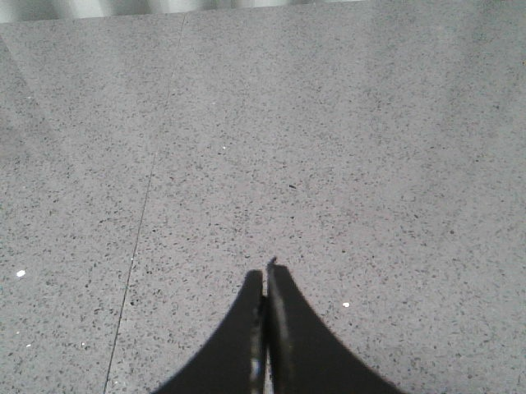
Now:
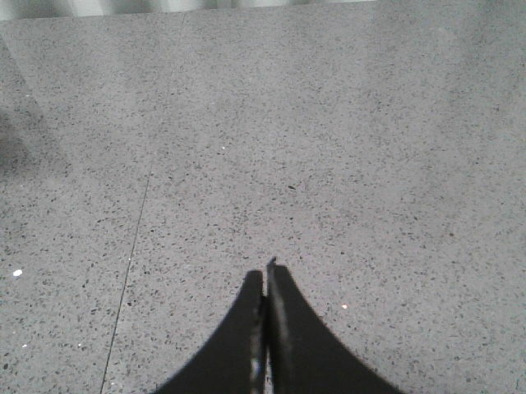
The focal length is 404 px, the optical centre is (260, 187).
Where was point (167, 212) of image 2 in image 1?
[168, 212]
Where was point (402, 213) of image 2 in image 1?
[402, 211]
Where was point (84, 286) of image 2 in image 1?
[87, 285]
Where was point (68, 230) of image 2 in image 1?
[71, 230]
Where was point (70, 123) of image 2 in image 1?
[71, 124]
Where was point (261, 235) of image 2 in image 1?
[263, 235]
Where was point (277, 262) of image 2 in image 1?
[277, 261]
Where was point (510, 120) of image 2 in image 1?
[510, 117]
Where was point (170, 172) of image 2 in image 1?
[171, 172]
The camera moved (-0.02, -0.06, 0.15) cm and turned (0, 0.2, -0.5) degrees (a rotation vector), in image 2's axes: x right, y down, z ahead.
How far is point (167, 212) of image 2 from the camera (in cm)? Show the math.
Same point in image 1: (168, 212)
Lens distortion: small
Corrected for the turn = (168, 212) rotated by (0, -0.2, 0.5) degrees = (166, 211)
Shift in x = 166 - 167 = -1 px, too small to triangulate
Depth by eye ≈ 32.5 cm
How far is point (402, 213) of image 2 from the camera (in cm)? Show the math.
Same point in image 1: (402, 211)
Lens distortion: small
Corrected for the turn = (402, 211) rotated by (0, -0.2, 0.5) degrees = (400, 212)
Shift in x = 400 - 402 = -2 px, too small to triangulate
Depth by eye ≈ 31.7 cm
